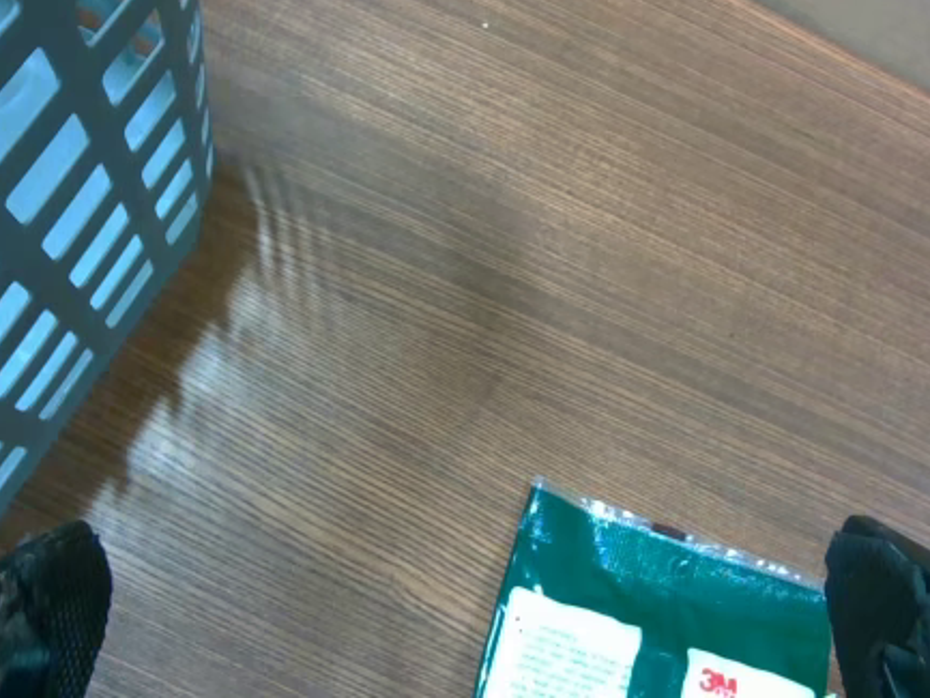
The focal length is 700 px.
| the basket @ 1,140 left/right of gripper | left |
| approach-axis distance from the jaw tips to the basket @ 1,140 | 3 inches |
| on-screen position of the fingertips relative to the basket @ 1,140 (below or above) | below |
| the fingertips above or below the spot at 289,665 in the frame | above |
